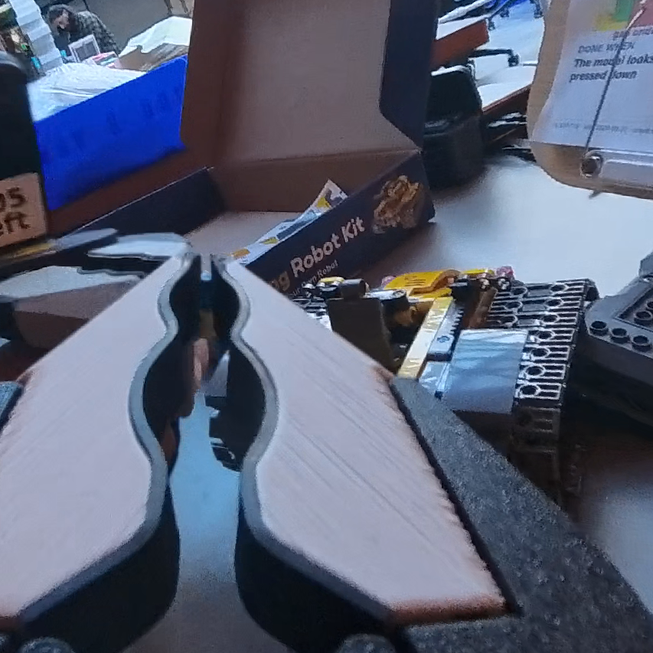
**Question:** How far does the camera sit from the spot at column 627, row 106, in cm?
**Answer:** 33.3 centimeters.

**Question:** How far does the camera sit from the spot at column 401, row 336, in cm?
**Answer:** 29.9 centimeters.

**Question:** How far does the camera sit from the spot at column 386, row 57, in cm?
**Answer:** 46.3 centimeters.

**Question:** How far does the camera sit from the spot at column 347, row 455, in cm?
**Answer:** 8.5 centimeters.

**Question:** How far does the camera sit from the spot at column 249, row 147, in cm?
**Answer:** 67.8 centimeters.

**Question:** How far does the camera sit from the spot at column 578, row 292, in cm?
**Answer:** 28.8 centimeters.

